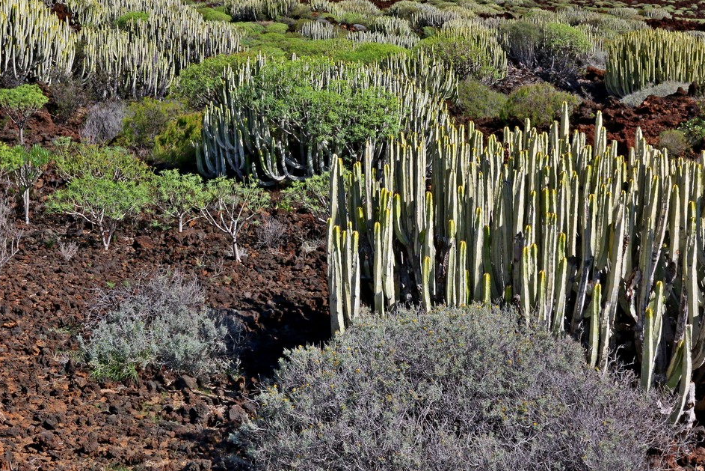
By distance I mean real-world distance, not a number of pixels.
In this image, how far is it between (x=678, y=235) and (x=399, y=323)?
1.53 meters

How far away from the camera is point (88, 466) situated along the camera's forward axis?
3338mm

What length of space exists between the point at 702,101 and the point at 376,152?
6.38 meters

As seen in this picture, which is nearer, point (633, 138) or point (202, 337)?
point (202, 337)

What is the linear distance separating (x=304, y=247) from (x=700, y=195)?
318 cm

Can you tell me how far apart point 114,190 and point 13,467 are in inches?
144

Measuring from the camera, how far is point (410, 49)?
15.0 meters

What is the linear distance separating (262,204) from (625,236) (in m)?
3.76

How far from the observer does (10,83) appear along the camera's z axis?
11.4 m

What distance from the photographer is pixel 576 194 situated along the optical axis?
401 centimetres

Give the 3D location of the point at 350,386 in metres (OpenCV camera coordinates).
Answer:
(-0.01, 0.69, 3.48)

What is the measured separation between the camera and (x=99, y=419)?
12.3ft

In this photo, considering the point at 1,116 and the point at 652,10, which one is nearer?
the point at 1,116

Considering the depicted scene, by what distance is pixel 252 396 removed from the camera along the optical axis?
4.10 metres

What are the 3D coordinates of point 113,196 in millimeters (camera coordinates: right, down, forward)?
(-2120, -344, 6443)

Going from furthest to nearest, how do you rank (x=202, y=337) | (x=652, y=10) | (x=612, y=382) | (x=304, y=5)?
(x=652, y=10)
(x=304, y=5)
(x=202, y=337)
(x=612, y=382)

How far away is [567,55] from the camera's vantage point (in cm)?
1711

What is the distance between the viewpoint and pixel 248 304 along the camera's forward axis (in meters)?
5.25

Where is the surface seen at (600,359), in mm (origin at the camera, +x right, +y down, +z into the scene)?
(1284, 634, 3979)

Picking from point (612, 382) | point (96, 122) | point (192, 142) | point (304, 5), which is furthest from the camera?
point (304, 5)

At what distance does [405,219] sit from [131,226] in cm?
318

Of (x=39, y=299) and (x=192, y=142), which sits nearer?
(x=39, y=299)

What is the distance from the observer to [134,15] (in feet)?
52.0
